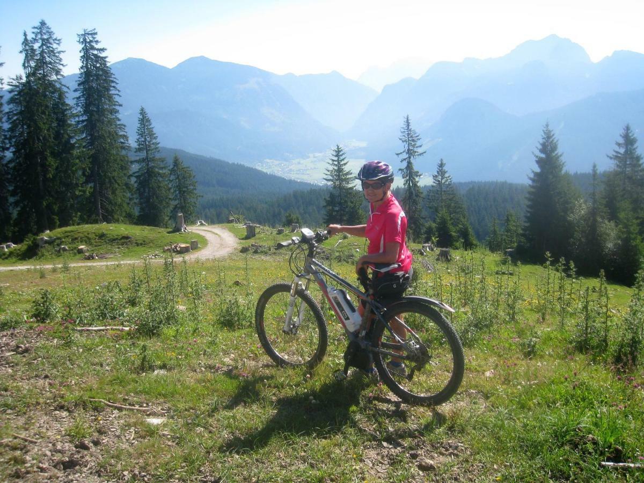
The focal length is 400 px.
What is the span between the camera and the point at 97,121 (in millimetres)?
40219

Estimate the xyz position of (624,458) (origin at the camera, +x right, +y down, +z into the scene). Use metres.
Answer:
(2.42, 1.73, 3.15)

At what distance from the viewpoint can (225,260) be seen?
24.5 m

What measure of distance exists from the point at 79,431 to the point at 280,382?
2.16 m

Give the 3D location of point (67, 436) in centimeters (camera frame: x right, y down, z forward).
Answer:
(-237, 181, 368)

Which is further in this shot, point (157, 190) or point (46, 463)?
point (157, 190)

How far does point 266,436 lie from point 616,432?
3065 millimetres

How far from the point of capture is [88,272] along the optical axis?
1903 centimetres

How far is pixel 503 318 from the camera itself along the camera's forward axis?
7758 millimetres

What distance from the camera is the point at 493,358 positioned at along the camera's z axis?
573cm

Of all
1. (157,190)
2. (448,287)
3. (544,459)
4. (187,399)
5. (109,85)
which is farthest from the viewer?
(157,190)

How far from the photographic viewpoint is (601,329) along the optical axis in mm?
5836

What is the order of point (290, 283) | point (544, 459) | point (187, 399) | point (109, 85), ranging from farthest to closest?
point (109, 85), point (290, 283), point (187, 399), point (544, 459)

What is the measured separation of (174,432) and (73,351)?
2790 millimetres

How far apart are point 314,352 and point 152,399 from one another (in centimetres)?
211

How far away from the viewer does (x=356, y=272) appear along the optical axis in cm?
466

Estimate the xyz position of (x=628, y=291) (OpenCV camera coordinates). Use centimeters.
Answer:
(2244, 368, 2897)

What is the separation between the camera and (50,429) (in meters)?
3.77

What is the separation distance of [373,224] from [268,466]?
2633 millimetres

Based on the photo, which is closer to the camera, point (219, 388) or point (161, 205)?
point (219, 388)

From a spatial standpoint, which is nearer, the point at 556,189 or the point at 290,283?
the point at 290,283

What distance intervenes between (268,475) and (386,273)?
2303 mm

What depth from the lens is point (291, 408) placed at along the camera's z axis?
14.4 ft
